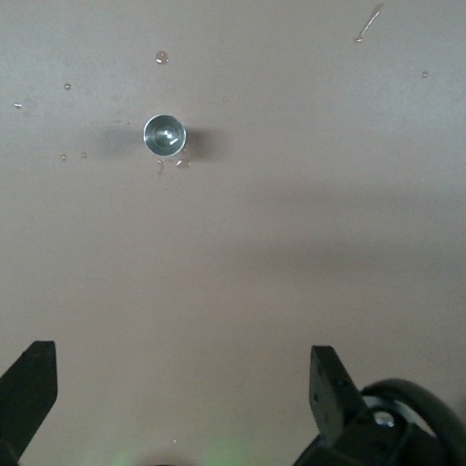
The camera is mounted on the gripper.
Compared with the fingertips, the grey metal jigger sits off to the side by 43 millimetres left.
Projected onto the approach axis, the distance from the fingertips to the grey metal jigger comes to 341 millimetres.
